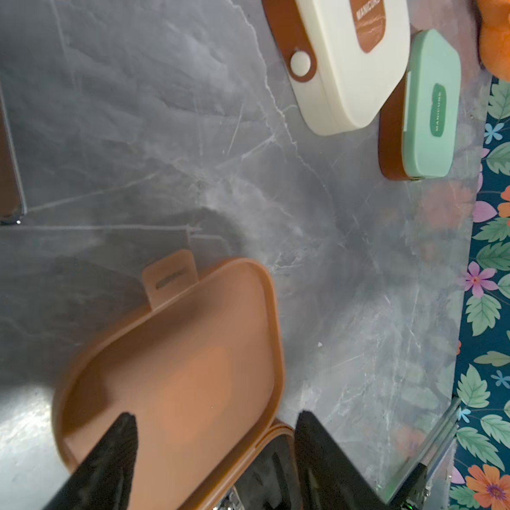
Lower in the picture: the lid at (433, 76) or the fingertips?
The fingertips
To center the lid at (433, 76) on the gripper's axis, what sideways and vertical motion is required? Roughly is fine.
Right 7 inches / up 4 inches
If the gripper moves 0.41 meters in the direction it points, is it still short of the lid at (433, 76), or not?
No
